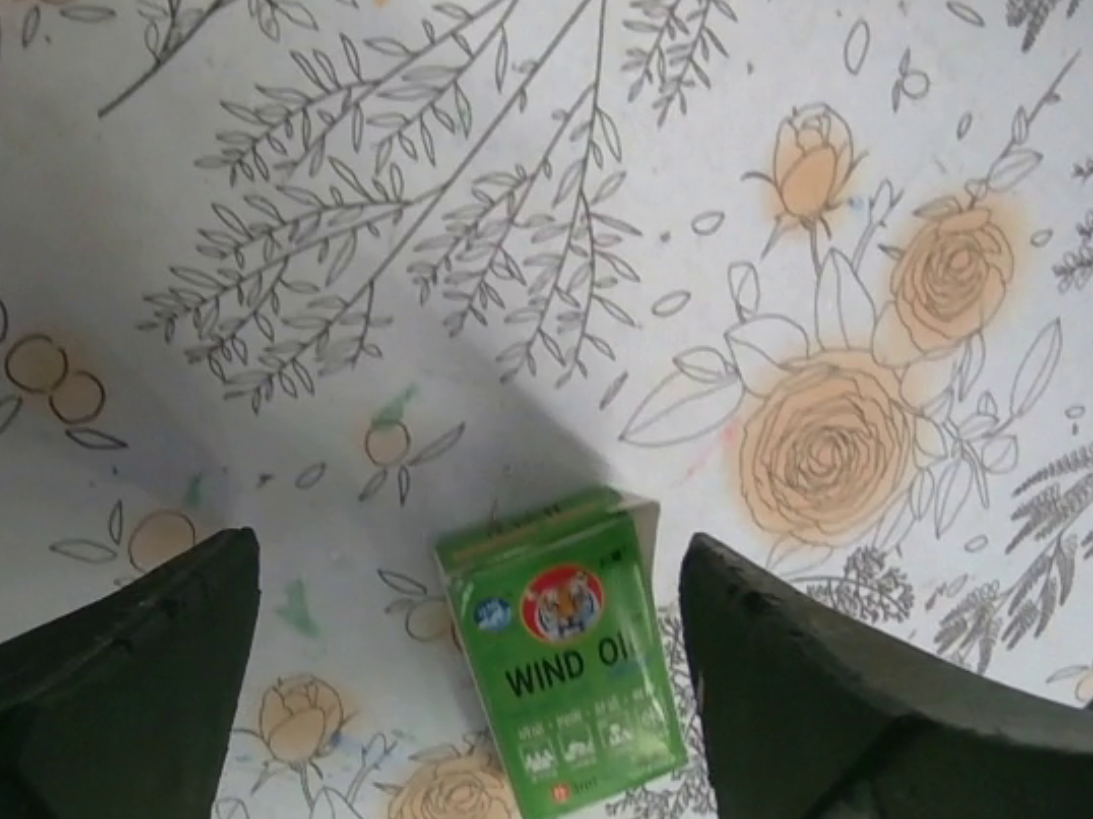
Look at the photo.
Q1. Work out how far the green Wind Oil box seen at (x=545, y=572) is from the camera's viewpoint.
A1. 15.1 centimetres

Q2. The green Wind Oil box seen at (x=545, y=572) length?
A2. 5.7 centimetres

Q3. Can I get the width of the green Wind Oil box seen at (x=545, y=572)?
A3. 3.4 centimetres

